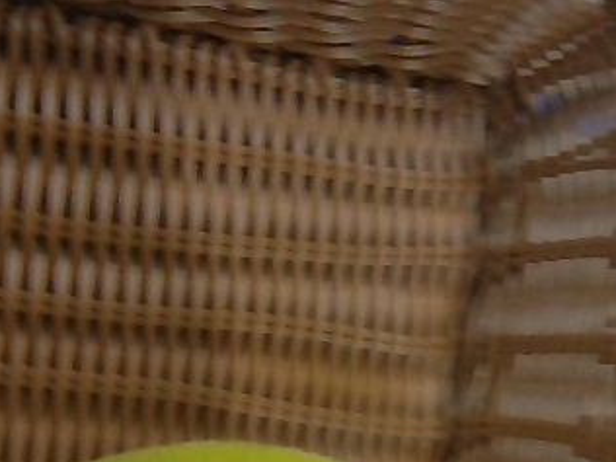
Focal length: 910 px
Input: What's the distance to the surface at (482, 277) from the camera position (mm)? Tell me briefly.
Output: Depth: 252 millimetres.
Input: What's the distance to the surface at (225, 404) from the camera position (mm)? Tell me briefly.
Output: Depth: 237 millimetres.
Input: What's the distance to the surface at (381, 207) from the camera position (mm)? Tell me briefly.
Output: Depth: 247 millimetres.
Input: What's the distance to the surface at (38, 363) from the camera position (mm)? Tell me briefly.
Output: Depth: 229 millimetres.
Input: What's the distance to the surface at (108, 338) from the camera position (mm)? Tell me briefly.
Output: Depth: 232 millimetres.
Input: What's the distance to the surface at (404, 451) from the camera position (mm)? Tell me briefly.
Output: Depth: 248 millimetres.
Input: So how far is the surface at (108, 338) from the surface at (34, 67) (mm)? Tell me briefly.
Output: Best guess: 67 millimetres.
